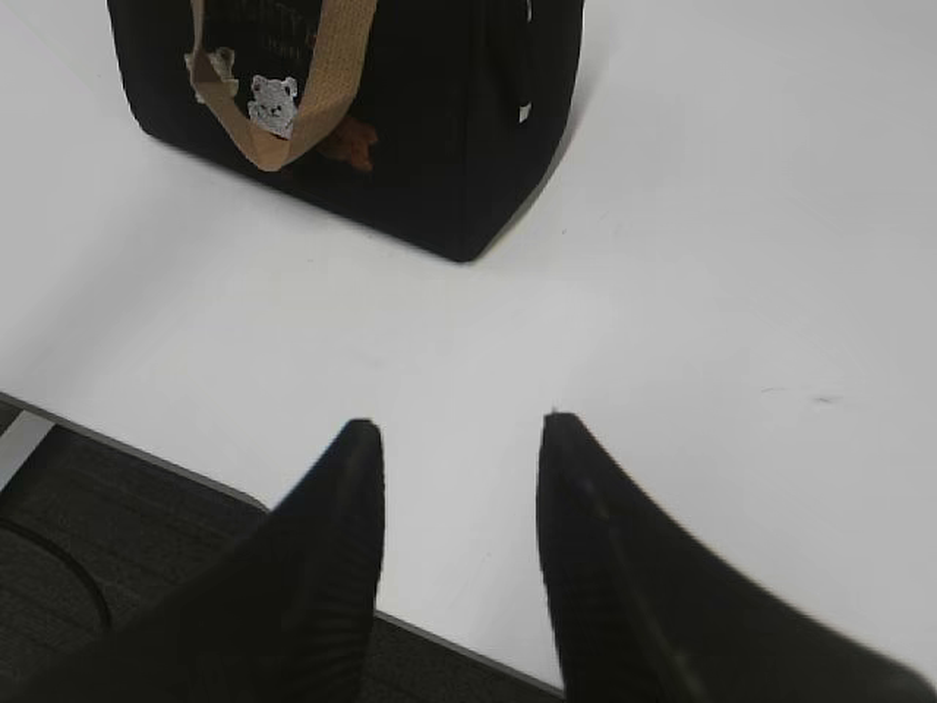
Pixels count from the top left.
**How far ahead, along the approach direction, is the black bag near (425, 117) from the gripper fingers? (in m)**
Around 0.295 m forward.

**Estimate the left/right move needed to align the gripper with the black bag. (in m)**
Around 0.015 m to the left.

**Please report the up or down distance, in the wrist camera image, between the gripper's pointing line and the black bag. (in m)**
Looks like 0.015 m up.

